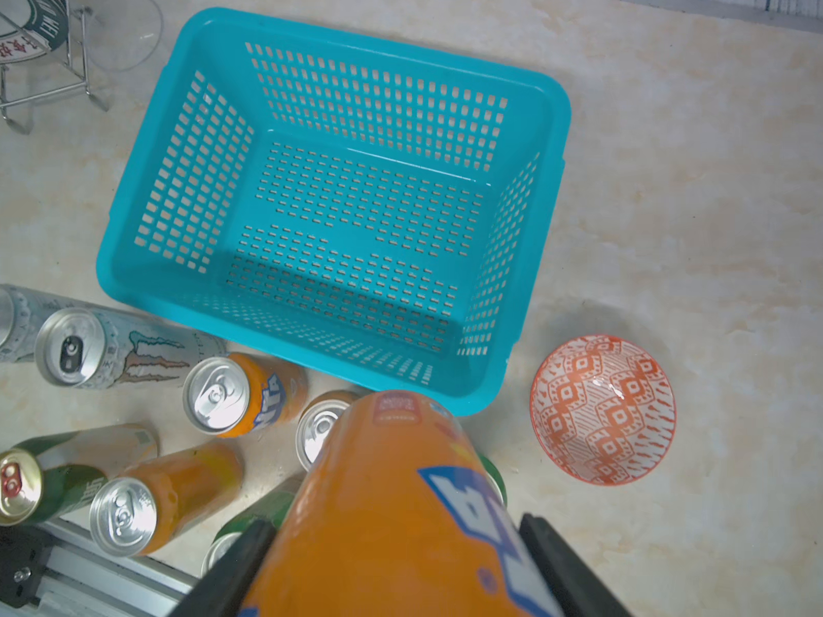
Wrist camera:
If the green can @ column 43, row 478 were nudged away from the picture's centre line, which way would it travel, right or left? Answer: Left
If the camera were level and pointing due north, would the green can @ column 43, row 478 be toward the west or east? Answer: West
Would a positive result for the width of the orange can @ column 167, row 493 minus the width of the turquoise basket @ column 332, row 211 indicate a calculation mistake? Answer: Yes
